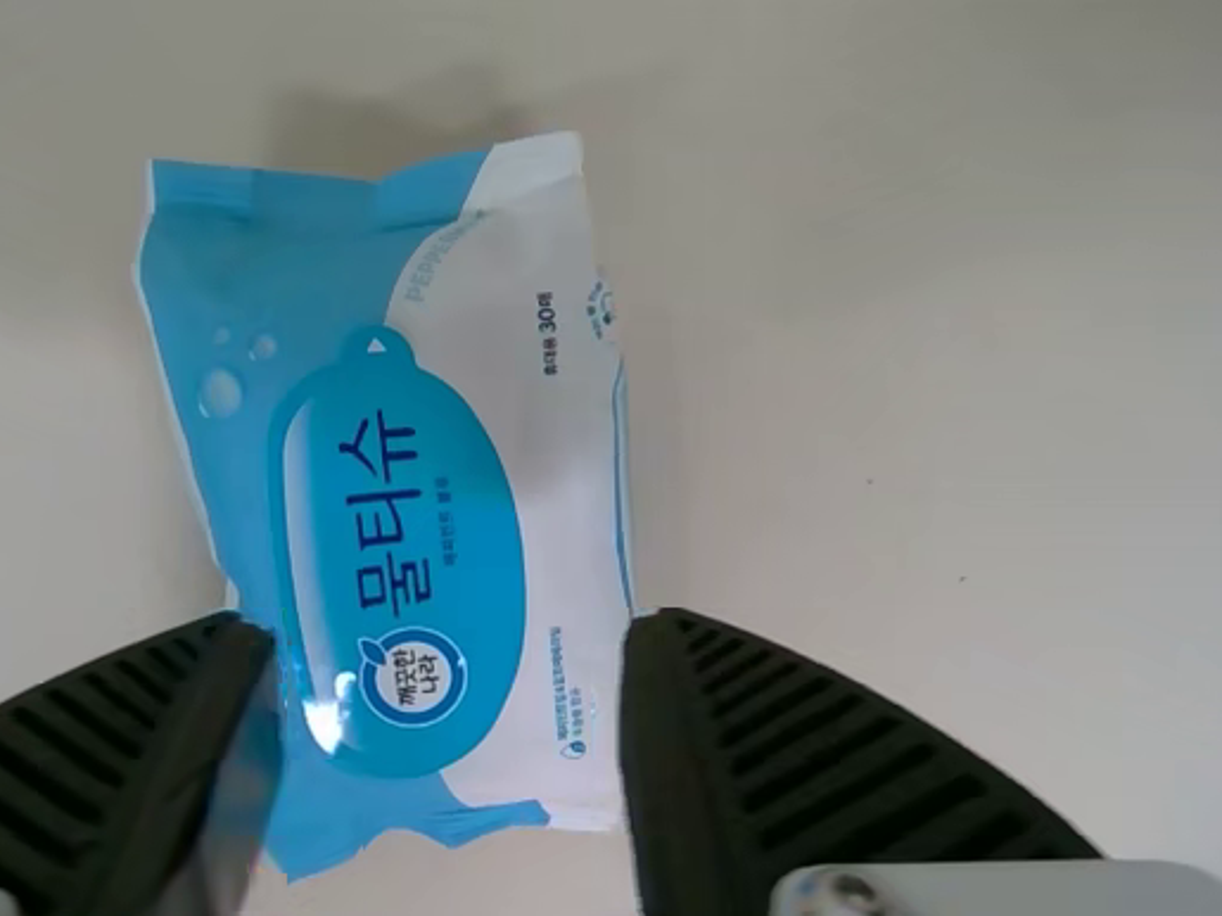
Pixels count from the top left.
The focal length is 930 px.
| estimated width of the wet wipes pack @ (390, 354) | 7.4 cm |
